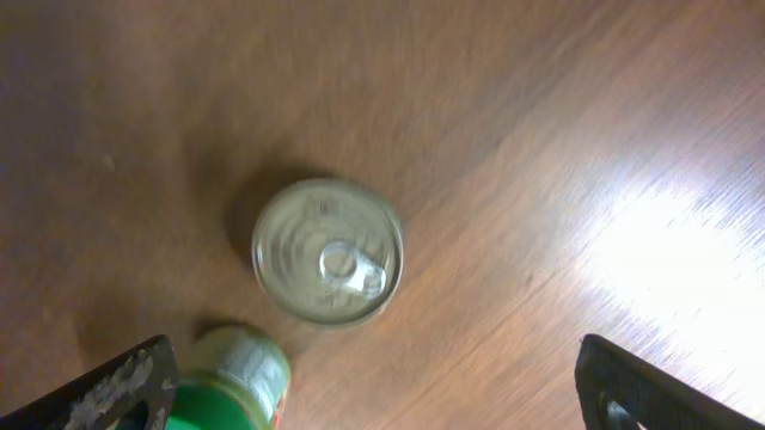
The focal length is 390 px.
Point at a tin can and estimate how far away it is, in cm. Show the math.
Location: (328, 243)
Endpoints: (252, 253), (402, 253)
Span in the image = 402 − 252 = 150 px
Actual span ≈ 7.5 cm
Distance from the camera = focal length × actual span ÷ span in the image = 390 × 7.5 ÷ 150 = 19.5 cm
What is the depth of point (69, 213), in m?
0.230
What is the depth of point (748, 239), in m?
0.212
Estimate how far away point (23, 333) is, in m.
0.247
